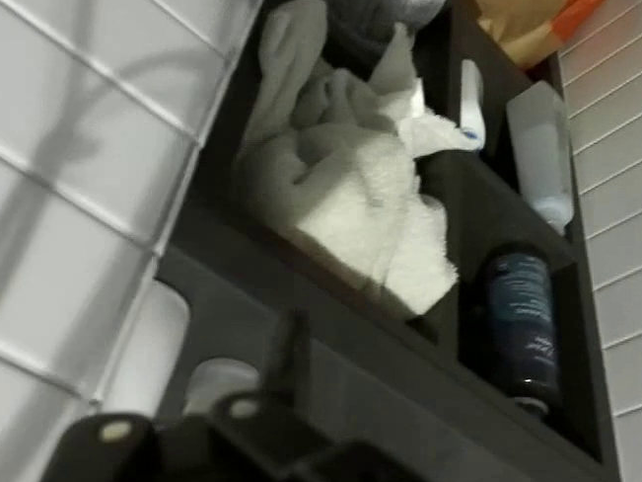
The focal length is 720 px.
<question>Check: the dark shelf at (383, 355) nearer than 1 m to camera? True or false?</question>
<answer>true</answer>
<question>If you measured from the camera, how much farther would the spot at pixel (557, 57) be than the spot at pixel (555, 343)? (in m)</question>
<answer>0.406 m.</answer>
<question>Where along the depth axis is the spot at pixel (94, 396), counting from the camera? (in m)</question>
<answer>I'd estimate 0.270 m.</answer>
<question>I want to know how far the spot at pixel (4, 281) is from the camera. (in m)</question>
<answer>About 0.268 m.</answer>
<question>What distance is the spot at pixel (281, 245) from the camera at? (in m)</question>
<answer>The spot at pixel (281, 245) sits about 0.428 m away.</answer>
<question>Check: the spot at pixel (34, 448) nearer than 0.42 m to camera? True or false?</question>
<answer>true</answer>
